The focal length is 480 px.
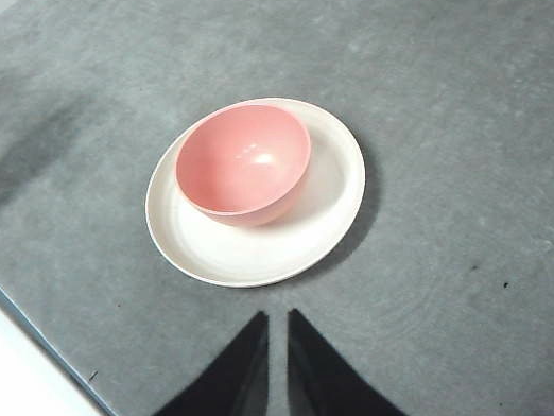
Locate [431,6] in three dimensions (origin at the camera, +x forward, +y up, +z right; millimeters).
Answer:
(536, 224, 171)

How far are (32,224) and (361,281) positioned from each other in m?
0.339

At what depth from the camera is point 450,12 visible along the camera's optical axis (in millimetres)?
526

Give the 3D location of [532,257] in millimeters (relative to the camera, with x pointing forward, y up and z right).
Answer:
(367, -38, 195)

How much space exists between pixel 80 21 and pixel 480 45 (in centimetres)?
52.2

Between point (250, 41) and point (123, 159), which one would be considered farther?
point (250, 41)

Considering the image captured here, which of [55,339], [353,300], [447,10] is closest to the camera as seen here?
[353,300]

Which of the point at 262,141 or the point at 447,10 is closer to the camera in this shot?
the point at 262,141

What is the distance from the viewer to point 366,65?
20.12 inches

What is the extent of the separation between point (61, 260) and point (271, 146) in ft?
0.752

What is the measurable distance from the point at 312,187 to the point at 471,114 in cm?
16.5

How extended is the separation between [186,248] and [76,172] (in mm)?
178

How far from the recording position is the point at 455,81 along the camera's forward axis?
474 mm

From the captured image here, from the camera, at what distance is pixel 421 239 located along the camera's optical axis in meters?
0.392

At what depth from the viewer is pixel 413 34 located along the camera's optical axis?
52.0 centimetres

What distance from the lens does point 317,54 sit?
53.6 cm

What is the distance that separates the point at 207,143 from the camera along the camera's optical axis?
43.5 cm

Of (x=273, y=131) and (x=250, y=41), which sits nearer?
(x=273, y=131)

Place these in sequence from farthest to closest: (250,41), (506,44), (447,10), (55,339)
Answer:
(250,41) > (447,10) > (506,44) > (55,339)

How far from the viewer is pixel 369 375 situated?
34.6 centimetres

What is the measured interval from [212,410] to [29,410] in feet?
1.272

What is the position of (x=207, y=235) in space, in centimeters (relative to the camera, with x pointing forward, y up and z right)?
(43.6, -2.5, -6.3)

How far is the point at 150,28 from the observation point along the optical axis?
2.064 feet
